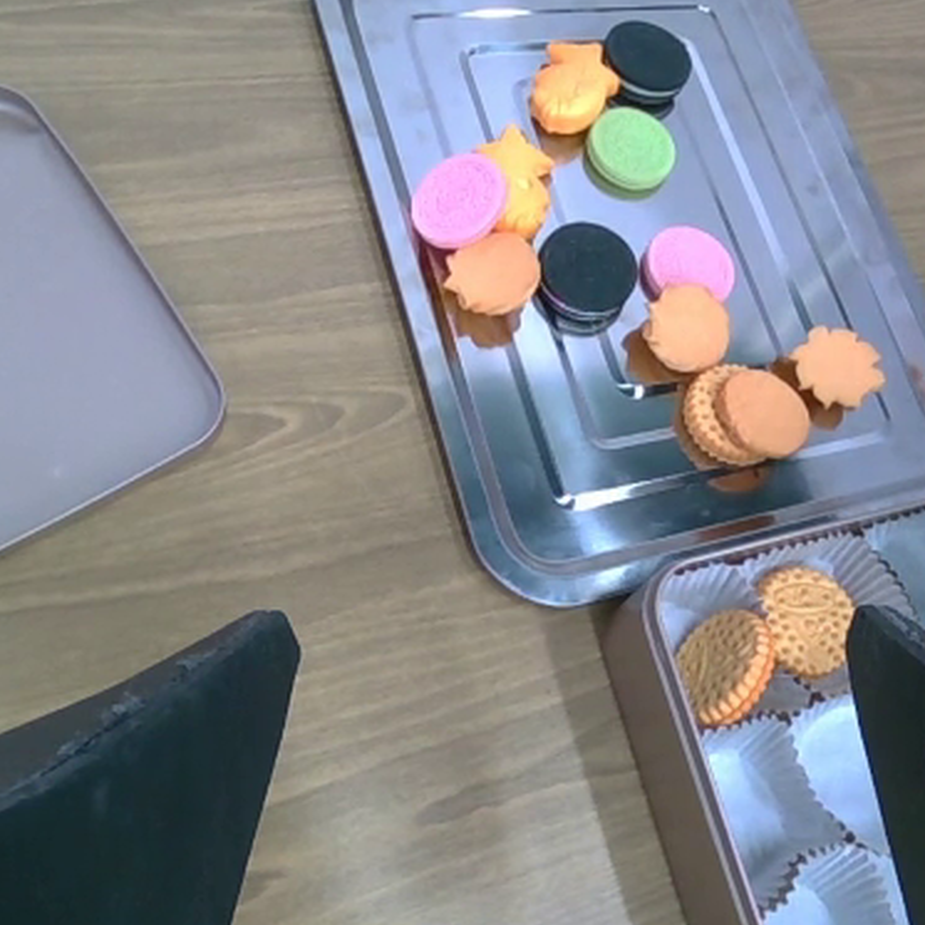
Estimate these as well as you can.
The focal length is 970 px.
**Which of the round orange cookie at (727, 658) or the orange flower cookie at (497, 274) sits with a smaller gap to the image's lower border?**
The round orange cookie

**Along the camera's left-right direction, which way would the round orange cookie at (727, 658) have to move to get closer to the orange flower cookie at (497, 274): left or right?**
Left

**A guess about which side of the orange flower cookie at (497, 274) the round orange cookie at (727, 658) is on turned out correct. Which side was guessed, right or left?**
Right

